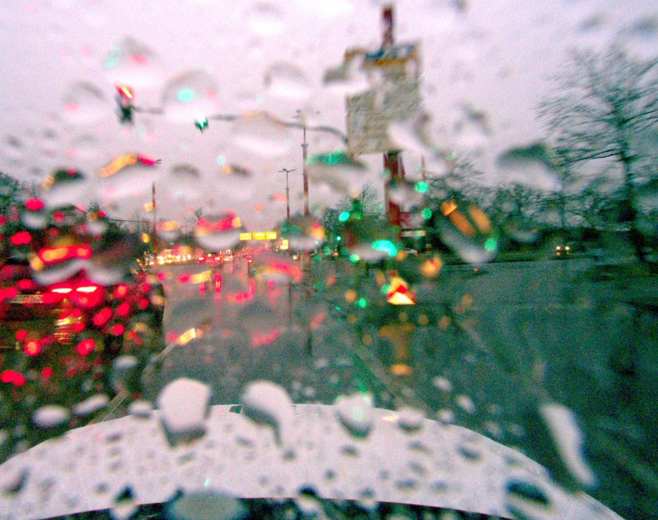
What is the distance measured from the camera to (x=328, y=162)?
13077 millimetres

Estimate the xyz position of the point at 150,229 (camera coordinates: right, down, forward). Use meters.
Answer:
(-19.68, -3.28, 42.04)

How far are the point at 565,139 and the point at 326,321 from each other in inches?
1097

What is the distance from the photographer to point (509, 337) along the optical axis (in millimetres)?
7959

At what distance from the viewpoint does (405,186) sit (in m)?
11.7

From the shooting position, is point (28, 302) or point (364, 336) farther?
point (364, 336)

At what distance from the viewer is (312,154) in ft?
37.9

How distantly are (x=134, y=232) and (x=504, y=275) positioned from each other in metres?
40.5

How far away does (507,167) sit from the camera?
11247 mm

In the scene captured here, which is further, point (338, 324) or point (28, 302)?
point (338, 324)

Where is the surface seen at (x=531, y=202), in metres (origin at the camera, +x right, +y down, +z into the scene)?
(22.62, -6.65, 52.35)

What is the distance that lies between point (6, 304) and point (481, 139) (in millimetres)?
10891

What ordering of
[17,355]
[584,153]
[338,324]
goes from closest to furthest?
[17,355], [338,324], [584,153]

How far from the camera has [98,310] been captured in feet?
15.9

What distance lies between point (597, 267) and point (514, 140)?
18.2m

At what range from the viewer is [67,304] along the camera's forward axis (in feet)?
14.9

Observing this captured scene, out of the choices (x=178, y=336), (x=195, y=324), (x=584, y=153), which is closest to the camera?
(x=178, y=336)

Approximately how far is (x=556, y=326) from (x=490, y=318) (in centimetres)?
118

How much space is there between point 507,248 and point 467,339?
74.8m

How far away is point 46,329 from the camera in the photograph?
436 cm

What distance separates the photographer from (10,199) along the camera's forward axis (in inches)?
168

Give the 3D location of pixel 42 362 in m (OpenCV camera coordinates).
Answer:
(-3.34, 1.18, 4.29)

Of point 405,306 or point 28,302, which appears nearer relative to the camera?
point 28,302
